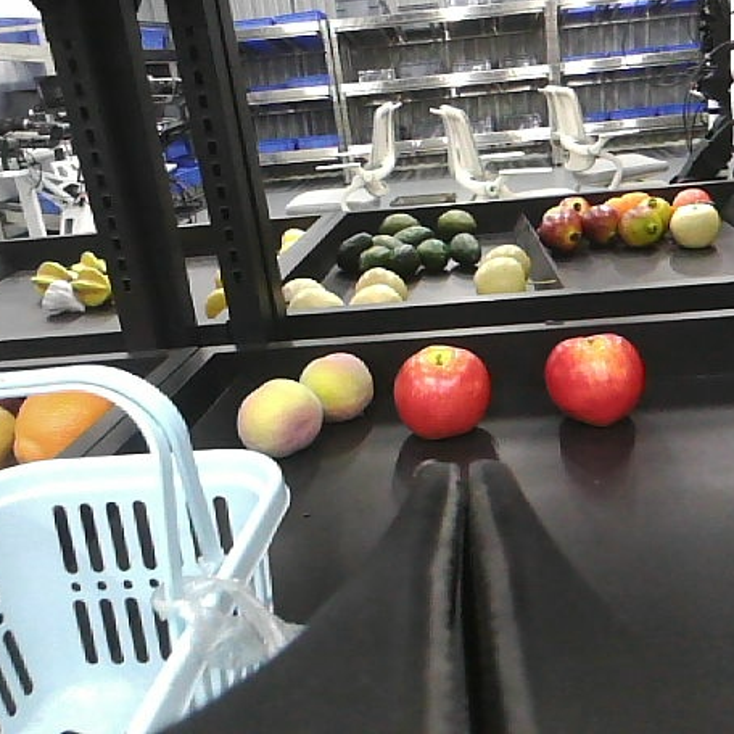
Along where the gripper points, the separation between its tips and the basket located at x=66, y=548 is 30.7 centimeters.
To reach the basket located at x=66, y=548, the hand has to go left.
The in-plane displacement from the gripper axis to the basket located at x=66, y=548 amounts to 23.4 centimeters to the left and 23.1 centimeters down.
